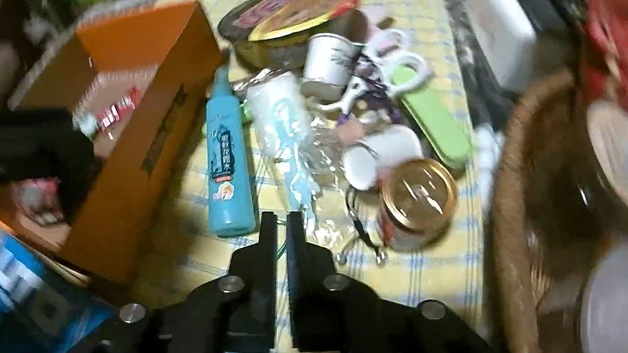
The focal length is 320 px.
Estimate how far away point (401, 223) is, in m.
0.179
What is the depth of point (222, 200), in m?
0.248
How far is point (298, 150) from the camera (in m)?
0.259
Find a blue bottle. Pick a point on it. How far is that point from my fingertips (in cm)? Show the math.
Where the fingertips would meet: at (279, 229), depth ≈ 12.9 cm
Blue bottle: at (231, 216), depth ≈ 24.1 cm
Forward = object depth - fingertip depth = 24.1 - 12.9 = 11.2 cm
Right of the fingertips ≈ -3.7 cm
Down from the fingertips ≈ 2.2 cm
Total distance = sqrt(forward^2 + right^2 + down^2) = sqrt(11.2^2 + (-3.7)^2 + 2.2^2) = 12.0 cm
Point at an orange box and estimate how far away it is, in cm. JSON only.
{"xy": [104, 241], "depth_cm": 20.6}
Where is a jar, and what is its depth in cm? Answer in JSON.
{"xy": [418, 195], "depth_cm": 18.4}
